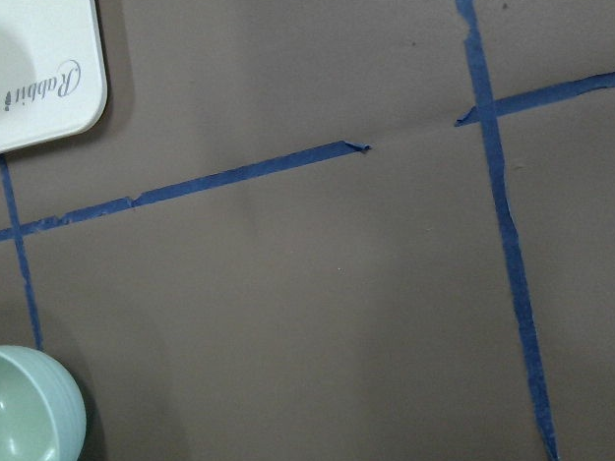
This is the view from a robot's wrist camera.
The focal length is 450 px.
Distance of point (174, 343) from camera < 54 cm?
yep
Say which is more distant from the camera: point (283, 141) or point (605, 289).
point (283, 141)
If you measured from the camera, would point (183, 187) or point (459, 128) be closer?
point (459, 128)
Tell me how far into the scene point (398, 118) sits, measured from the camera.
29.3 cm
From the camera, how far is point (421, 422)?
30.3 cm
